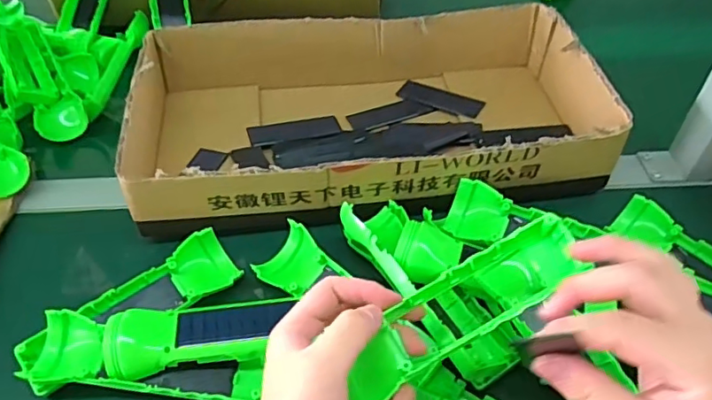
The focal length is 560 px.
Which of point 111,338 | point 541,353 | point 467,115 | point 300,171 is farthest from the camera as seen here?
point 467,115

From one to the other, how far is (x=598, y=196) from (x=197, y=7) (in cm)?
51.1

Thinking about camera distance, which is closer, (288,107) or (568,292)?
(568,292)

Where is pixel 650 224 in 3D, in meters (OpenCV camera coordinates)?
(0.245, 0.021, 0.465)

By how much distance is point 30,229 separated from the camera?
48.2 centimetres

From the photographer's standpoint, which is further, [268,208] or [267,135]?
[267,135]

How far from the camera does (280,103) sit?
0.600m

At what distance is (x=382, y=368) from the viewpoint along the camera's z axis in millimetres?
315

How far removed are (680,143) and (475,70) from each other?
0.725ft

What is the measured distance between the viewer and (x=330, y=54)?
610 millimetres

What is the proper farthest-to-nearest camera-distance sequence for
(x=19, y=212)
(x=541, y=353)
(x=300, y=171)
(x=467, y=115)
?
(x=467, y=115), (x=19, y=212), (x=300, y=171), (x=541, y=353)

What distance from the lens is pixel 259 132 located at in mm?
561

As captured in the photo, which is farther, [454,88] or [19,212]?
[454,88]

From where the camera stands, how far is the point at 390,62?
24.34 inches

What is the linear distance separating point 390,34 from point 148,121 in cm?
26.7

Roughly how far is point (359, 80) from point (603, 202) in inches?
11.22

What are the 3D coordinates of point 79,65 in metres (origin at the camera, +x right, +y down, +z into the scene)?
(-0.313, -0.152, 0.634)

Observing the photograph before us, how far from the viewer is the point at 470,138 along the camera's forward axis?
0.547 meters

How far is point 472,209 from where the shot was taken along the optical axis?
0.466 meters

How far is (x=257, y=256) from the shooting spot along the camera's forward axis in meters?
0.463

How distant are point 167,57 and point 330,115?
0.570ft

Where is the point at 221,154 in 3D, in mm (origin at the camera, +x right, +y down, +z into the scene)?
(-128, -43, 529)

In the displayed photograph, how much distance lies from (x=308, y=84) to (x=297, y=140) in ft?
0.325
